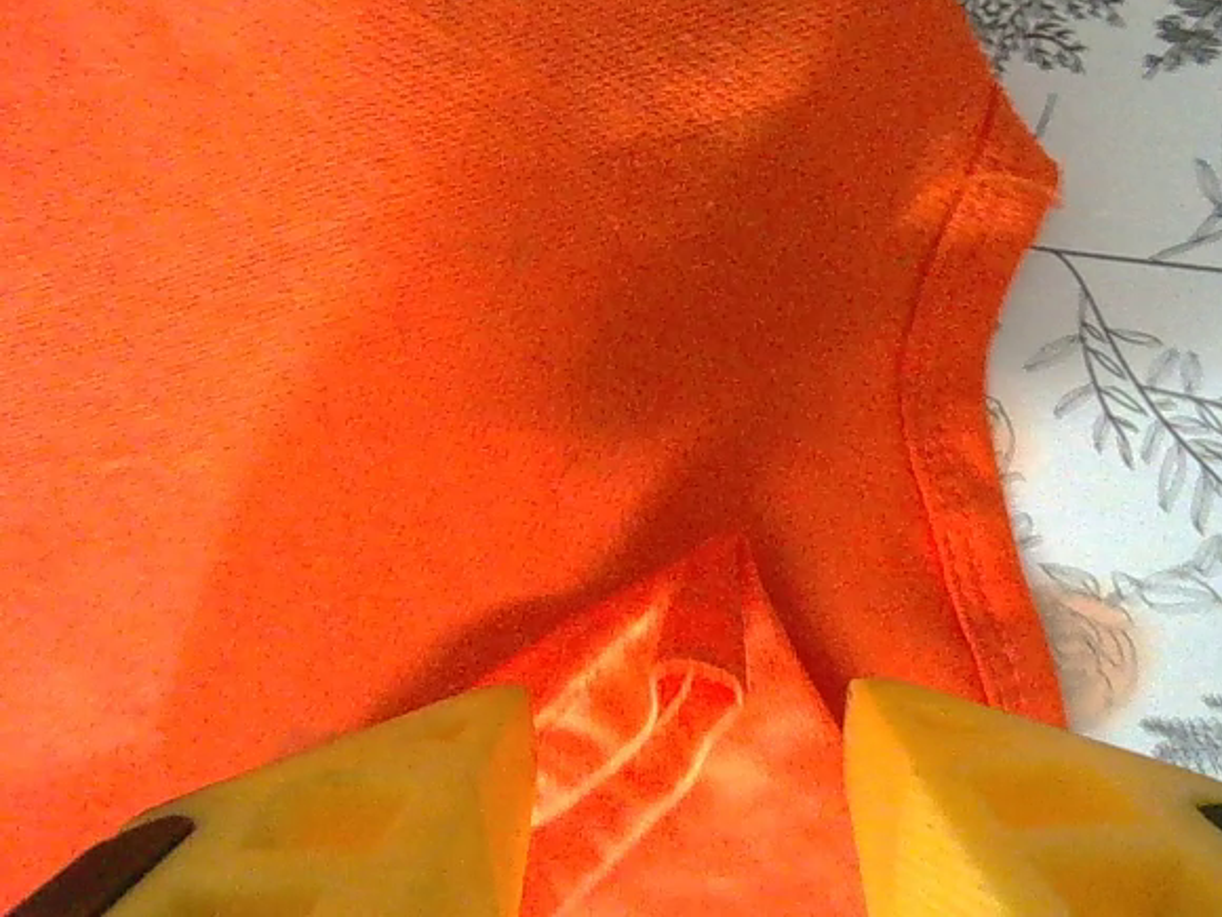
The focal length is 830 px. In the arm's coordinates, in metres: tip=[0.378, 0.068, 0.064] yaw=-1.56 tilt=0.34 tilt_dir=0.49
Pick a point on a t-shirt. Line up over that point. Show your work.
T-shirt: at (424, 222)
Spot straight below the gripper: (704, 676)
Error right in the image ≈ -0.049 m
Error up in the image ≈ 0.061 m
Image right, in the arm's axes = (cos(yaw), sin(yaw)) = (cos(-1.56), sin(-1.56)) = (0.011, -1.000)
Image up, in the arm's axes = (-sin(yaw), cos(yaw)) = (1.000, 0.011)
Move = error right * image right + error up * image up = -0.049 * (0.011, -1.000) + 0.061 * (1.000, 0.011) = (0.060, 0.050) m
Goal = tip + move = (0.378, 0.068) + (0.060, 0.050) = (0.438, 0.118) m
Distance to move = sqrt(0.060^2 + 0.050^2) = 0.078 m
Lined up already (within 0.02 m)? 0.078 >= 0.02, so no
